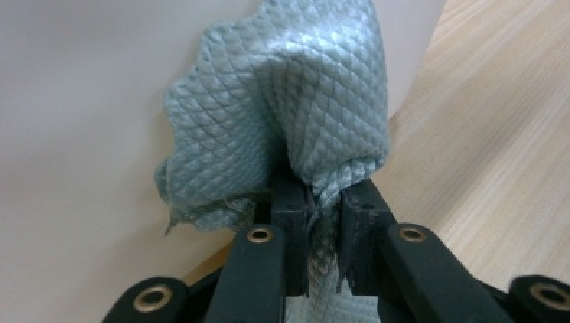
Point (306, 147) and the grey-green quilted cloth at (289, 120) are 0.3 inches apart.
Point (495, 111) and point (178, 204) are 7.4 inches apart.
Point (91, 160) and point (32, 152) are 0.4 inches apart.
Point (240, 150) and point (270, 31) are 1.2 inches apart.
In the comparison between point (495, 111) and the grey-green quilted cloth at (289, 120), the closer to the camera is the grey-green quilted cloth at (289, 120).
The z-distance from the camera to point (306, 147) is 3.3 inches.
Measured from the camera, point (178, 204) is 3.5 inches away.
